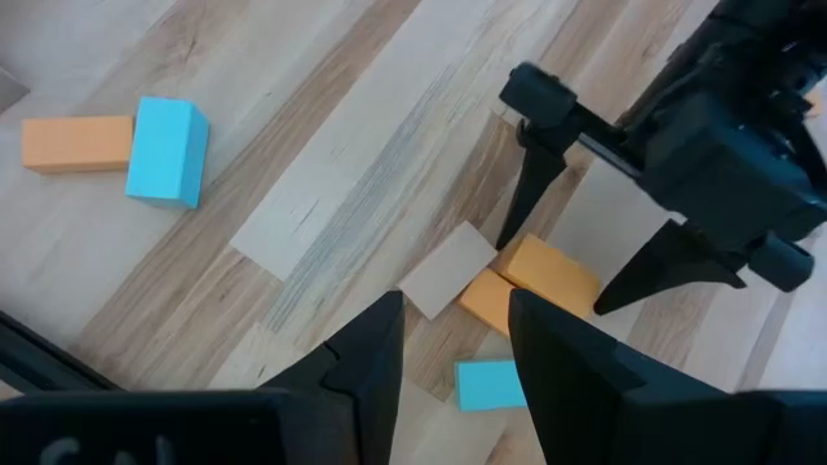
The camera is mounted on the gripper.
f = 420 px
Question: To switch this shot from landscape to portrait, suppose you rotate it a quarter turn to the left, counterclockwise. Would the light blue block at (171, 137) then sit below or above the orange-tan block at (535, 266)?
Answer: below

Question: In a y-up frame laid over the photo, is the y component of the offset vector from the orange block at (67, 144) toward the orange-tan block at (535, 266) positive or negative?
Answer: negative

Question: Which direction word would mislead someone about where the light blue block at (171, 137) is relative to the orange-tan block at (535, 266), left or right?
Answer: right

Question: Cropping away the upper part of the picture bit by bit, which of the light blue block at (171, 137) or the orange-tan block at (535, 266) is the last to remain?
Answer: the orange-tan block

